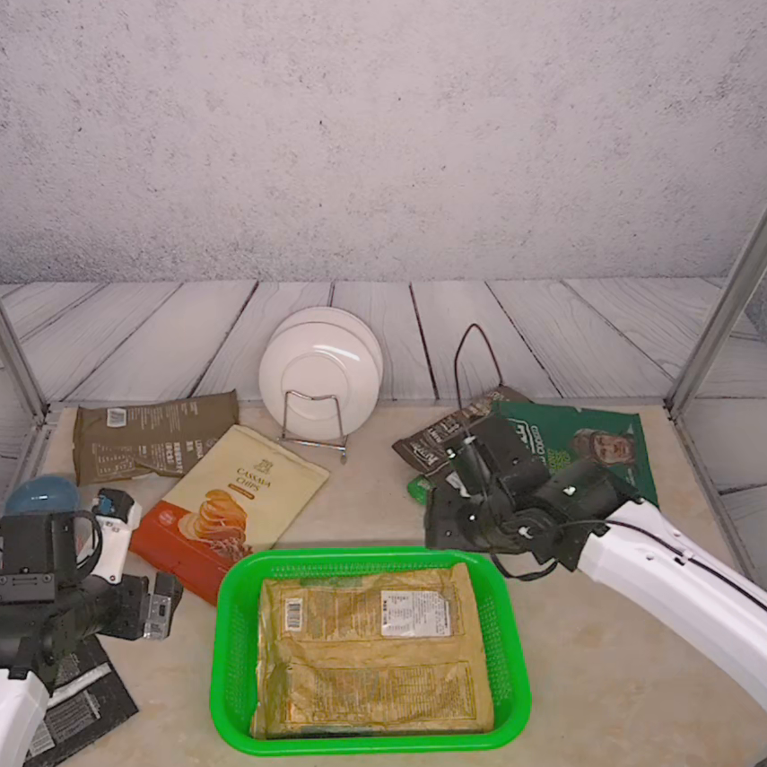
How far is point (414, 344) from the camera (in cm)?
116.4
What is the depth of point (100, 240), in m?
1.026
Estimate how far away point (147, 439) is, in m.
1.175
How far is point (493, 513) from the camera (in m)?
0.626
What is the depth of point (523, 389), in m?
1.248
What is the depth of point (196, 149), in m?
0.922
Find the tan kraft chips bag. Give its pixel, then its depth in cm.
(387, 651), 88.6 cm
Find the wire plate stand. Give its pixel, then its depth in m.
(343, 446), 1.144 m
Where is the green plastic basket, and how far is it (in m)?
(232, 626), 0.861 m
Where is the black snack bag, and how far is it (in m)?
(90, 698), 0.884 m
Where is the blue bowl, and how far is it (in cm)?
(36, 494), 106.5 cm
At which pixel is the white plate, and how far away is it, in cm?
(320, 374), 108.7 cm
